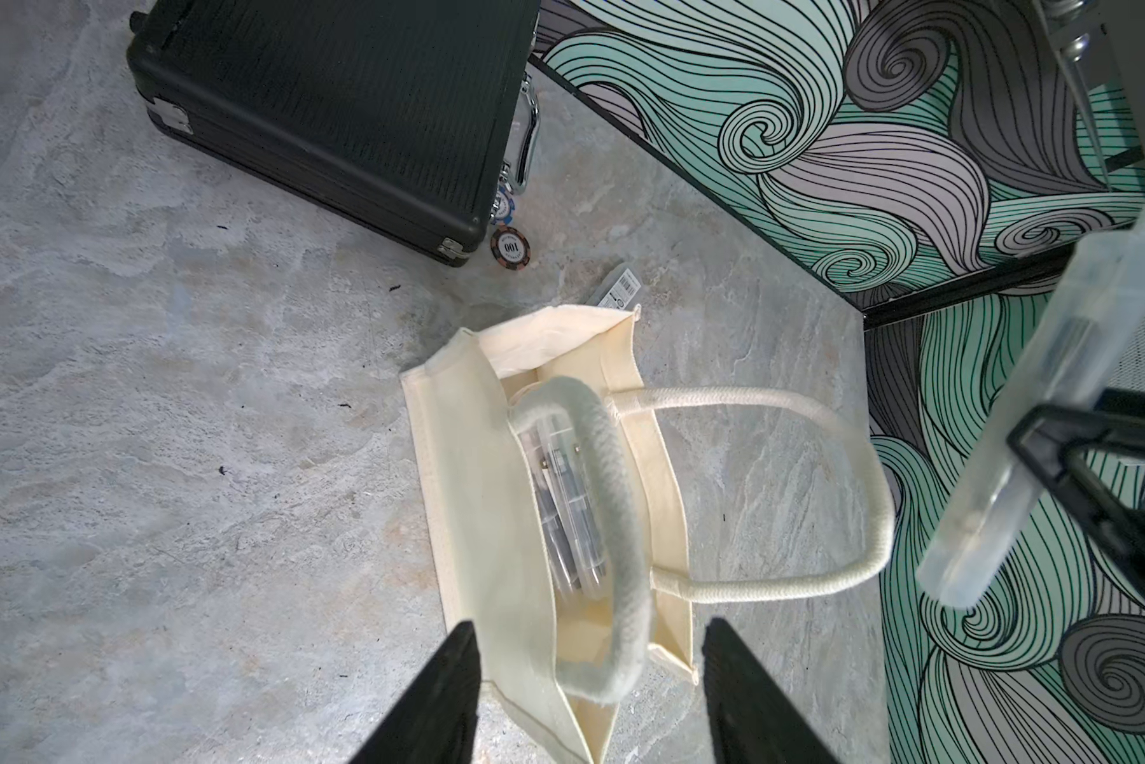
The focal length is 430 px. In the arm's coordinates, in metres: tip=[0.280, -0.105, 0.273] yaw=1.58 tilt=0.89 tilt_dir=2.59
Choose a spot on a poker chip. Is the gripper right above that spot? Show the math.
Poker chip: pixel (512, 250)
Spot straight below the gripper: (389, 546)
Offset right in the image ~ 0.083 m
Offset up in the image ~ 0.252 m
Image right, in the arm's axes = (cos(yaw), sin(yaw)) = (cos(1.58), sin(1.58)) = (-0.009, 1.000)
Image up, in the arm's axes = (-sin(yaw), cos(yaw)) = (-1.000, -0.009)
Move = offset right * image right + offset up * image up = 0.083 * (-0.009, 1.000) + 0.252 * (-1.000, -0.009) = (-0.253, 0.081) m
New position = tip + move = (0.280, -0.105) + (-0.253, 0.081) = (0.027, -0.024) m
Distance to move = sqrt((-0.253)**2 + 0.081**2) = 0.266 m
Lined up (within 0.02 m)? 0.266 >= 0.02, so no
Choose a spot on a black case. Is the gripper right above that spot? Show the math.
Black case: pixel (355, 99)
Spot straight below the gripper: (389, 546)
Offset right in the image ~ -0.062 m
Offset up in the image ~ 0.287 m
Image right, in the arm's axes = (cos(yaw), sin(yaw)) = (cos(1.58), sin(1.58)) = (-0.009, 1.000)
Image up, in the arm's axes = (-sin(yaw), cos(yaw)) = (-1.000, -0.009)
Move = offset right * image right + offset up * image up = -0.062 * (-0.009, 1.000) + 0.287 * (-1.000, -0.009) = (-0.286, -0.065) m
New position = tip + move = (0.280, -0.105) + (-0.286, -0.065) = (-0.006, -0.170) m
Distance to move = sqrt((-0.286)**2 + (-0.065)**2) = 0.293 m
Lined up (within 0.02 m)? 0.293 >= 0.02, so no
